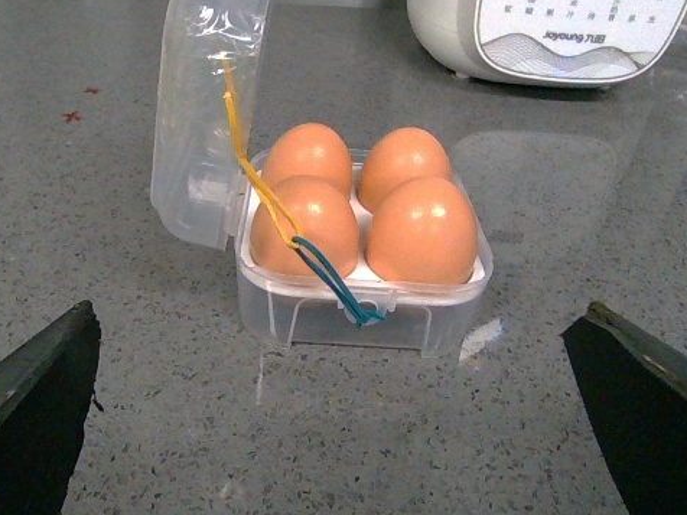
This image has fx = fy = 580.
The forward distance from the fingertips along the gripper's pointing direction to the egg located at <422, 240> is 0.097 m.
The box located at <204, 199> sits 0.107 m from the gripper's fingertips.
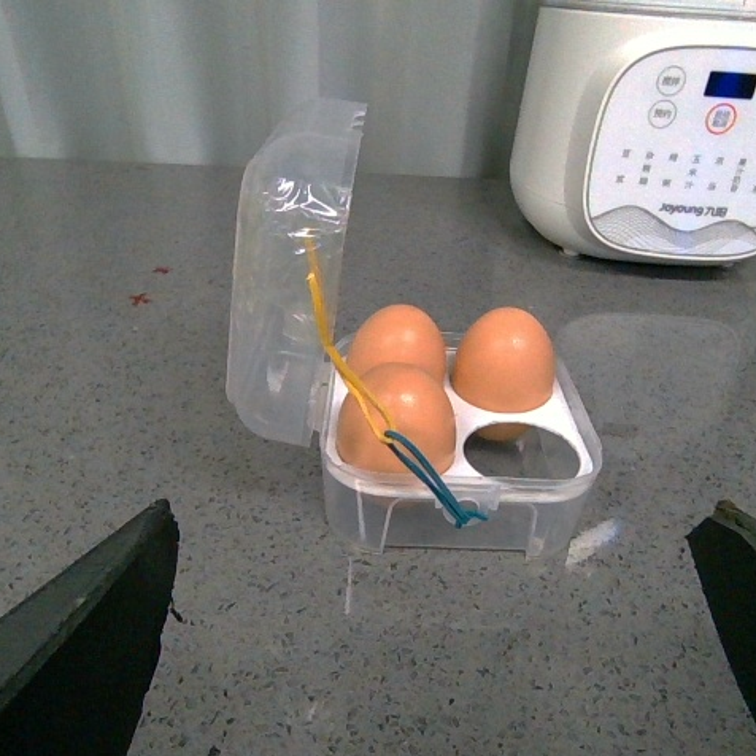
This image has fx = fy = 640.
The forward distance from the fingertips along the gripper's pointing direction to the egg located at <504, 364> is 0.141 m.
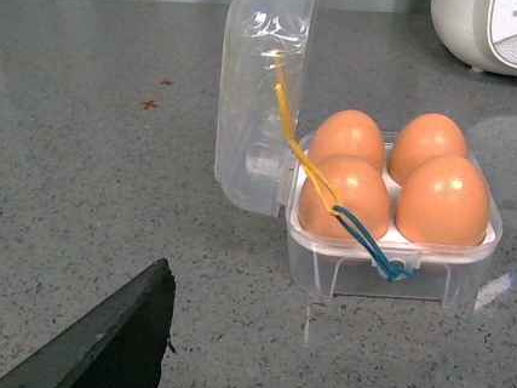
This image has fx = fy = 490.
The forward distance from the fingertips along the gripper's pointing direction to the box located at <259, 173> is 0.095 m.
